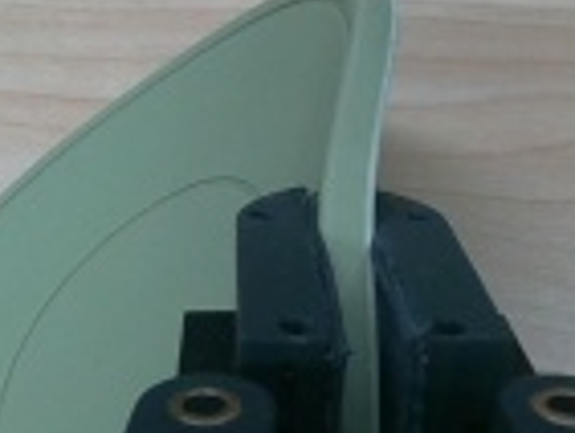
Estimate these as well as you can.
what depth is the spot at pixel (201, 377) at
Use a full sentence.
The picture puts the spot at pixel (201, 377) at a depth of 3.0 inches.
Assess if the spot at pixel (14, 108) is at a larger distance from the camera than the spot at pixel (479, 255).
Yes
In terms of distance to the camera, which is greater: the spot at pixel (295, 230) or the spot at pixel (201, 422)? Use a full sentence.
When the spot at pixel (295, 230) and the spot at pixel (201, 422) are compared by camera distance, the farther is the spot at pixel (295, 230).
Is the spot at pixel (328, 373) more in the foreground than the spot at pixel (568, 157)?
Yes
